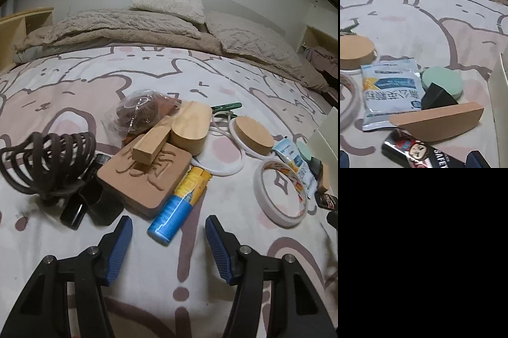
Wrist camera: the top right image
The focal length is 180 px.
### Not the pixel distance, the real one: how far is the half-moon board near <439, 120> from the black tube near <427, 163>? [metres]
That's roughly 0.036 m.

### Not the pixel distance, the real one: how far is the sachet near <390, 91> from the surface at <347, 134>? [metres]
That's roughly 0.062 m.

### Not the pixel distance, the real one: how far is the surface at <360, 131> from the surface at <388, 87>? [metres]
That's roughly 0.056 m.

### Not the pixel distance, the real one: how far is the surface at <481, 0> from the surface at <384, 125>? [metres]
That's roughly 0.574 m.

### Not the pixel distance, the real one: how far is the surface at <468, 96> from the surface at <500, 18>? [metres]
That's roughly 0.377 m.

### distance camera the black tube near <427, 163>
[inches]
Close to 5.1 in.

